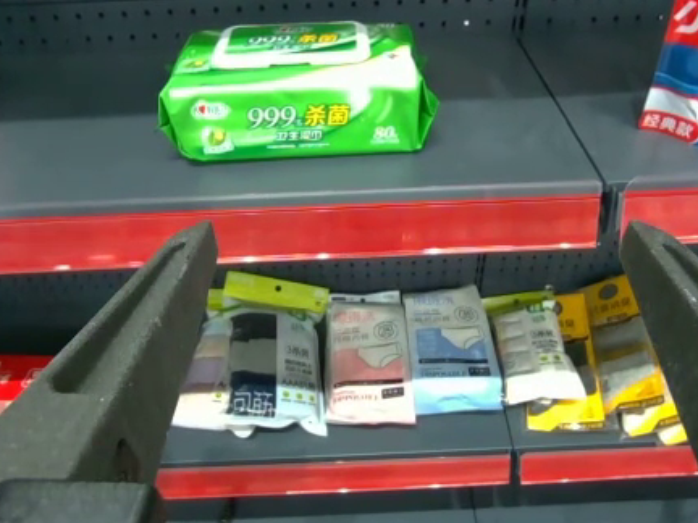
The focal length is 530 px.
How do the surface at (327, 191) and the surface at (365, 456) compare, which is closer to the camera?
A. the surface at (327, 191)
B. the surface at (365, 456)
A
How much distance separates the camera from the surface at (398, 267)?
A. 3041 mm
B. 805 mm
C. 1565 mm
B
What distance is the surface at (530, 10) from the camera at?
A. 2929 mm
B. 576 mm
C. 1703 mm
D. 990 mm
B
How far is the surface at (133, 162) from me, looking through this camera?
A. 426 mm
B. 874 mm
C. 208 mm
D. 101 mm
A
